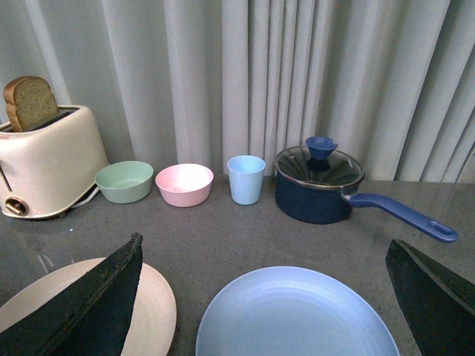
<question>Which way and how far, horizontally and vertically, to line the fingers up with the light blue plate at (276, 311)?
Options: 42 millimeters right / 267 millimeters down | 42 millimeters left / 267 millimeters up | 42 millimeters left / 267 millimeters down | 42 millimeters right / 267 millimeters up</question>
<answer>42 millimeters right / 267 millimeters down</answer>
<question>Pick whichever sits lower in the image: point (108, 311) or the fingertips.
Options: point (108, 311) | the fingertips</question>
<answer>point (108, 311)</answer>
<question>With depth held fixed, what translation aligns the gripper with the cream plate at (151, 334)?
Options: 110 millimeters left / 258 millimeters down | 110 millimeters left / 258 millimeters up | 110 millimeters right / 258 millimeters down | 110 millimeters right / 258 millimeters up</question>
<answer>110 millimeters left / 258 millimeters down</answer>
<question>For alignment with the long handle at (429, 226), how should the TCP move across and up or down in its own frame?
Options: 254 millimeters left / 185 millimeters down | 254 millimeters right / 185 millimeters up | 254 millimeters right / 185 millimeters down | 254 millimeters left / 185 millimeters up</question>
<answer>254 millimeters right / 185 millimeters down</answer>
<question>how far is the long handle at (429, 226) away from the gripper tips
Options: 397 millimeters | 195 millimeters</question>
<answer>397 millimeters</answer>
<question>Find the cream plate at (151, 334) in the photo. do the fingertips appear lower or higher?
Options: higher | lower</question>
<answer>higher</answer>
